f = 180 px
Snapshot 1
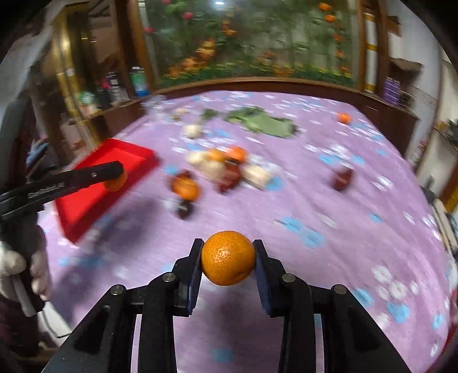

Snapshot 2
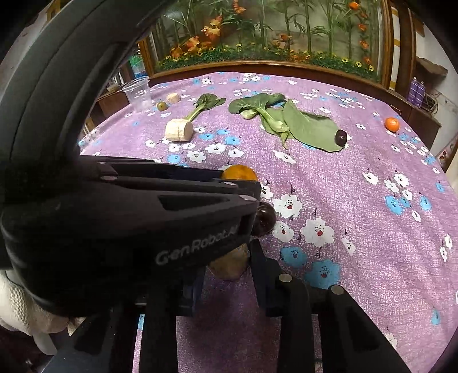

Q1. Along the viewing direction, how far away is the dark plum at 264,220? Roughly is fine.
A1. 0.13 m

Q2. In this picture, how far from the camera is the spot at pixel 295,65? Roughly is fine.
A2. 0.82 m

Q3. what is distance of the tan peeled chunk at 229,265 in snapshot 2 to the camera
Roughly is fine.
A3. 0.11 m

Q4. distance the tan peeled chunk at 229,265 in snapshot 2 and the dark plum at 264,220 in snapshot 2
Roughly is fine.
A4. 0.04 m

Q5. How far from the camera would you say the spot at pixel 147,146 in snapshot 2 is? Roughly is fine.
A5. 0.25 m

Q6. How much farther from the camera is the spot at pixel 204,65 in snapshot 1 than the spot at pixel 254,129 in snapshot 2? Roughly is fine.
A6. 0.89 m

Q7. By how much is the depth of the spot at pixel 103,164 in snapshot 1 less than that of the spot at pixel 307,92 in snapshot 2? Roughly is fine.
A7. 0.21 m

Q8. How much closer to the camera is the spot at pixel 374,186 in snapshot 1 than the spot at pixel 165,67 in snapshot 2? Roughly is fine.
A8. 0.84 m

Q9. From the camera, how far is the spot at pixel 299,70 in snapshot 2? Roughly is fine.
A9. 0.84 m

